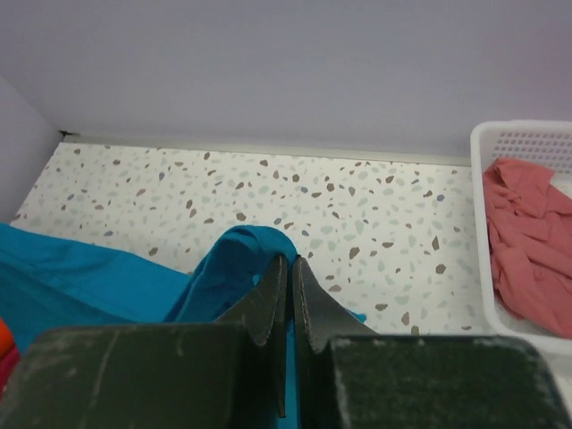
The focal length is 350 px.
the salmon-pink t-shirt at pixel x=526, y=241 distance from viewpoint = 51.7 cm.
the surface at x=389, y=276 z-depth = 57.1 cm.
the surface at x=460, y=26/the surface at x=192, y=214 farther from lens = The surface at x=192, y=214.
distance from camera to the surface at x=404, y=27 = 47.3 cm.
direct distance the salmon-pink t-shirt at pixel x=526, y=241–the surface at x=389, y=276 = 20.7 cm.
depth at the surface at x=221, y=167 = 72.3 cm.
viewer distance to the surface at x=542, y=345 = 40.3 cm.
